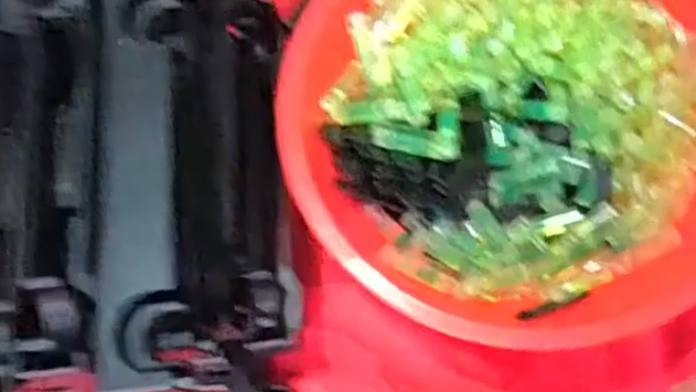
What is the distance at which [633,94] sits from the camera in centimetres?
41.1

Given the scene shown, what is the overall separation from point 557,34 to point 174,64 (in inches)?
7.84

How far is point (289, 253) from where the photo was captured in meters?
0.434

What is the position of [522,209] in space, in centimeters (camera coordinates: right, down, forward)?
(9.6, 0.7, 41.5)

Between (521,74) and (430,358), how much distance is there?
0.167 meters

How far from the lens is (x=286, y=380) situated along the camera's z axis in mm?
421

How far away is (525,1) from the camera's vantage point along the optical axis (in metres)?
0.428

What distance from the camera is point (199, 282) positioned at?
1.189 feet

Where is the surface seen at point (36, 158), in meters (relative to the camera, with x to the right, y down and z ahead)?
(-0.123, -0.014, 0.346)

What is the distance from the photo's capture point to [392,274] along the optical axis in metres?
0.392

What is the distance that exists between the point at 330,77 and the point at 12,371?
0.691ft

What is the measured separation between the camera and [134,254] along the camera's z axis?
13.20 inches

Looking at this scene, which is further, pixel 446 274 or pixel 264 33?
pixel 264 33

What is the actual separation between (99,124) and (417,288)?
0.530ft

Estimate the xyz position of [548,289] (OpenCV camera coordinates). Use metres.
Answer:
(0.107, 0.049, 0.394)

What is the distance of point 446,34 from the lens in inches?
17.00

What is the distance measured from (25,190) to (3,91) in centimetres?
4.7

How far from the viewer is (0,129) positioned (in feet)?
1.142
